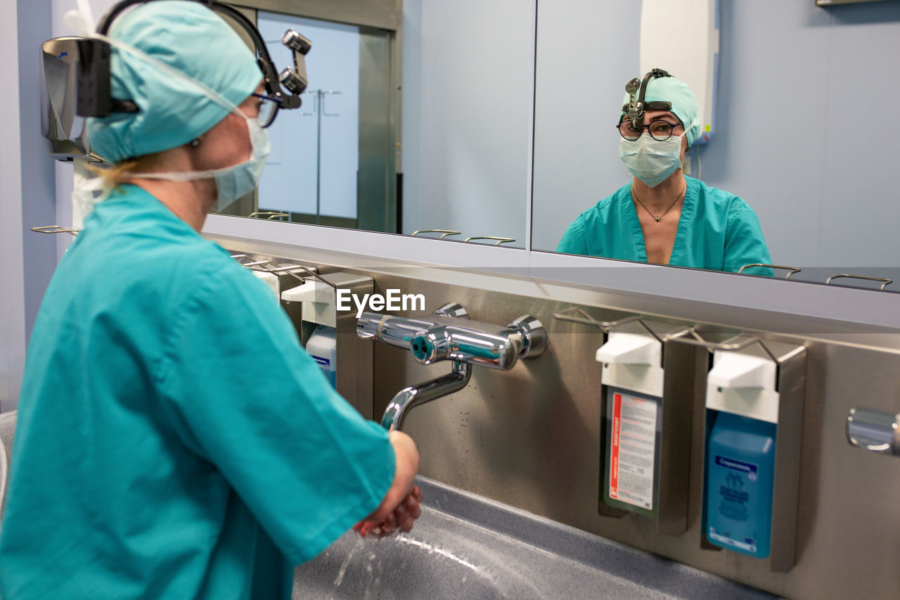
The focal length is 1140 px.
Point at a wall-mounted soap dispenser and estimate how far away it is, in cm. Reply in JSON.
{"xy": [754, 449], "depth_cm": 140.0}
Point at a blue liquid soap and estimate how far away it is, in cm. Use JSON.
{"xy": [740, 484], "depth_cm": 142.1}
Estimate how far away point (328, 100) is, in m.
1.979
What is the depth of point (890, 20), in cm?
129.5
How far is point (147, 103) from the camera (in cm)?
118.9
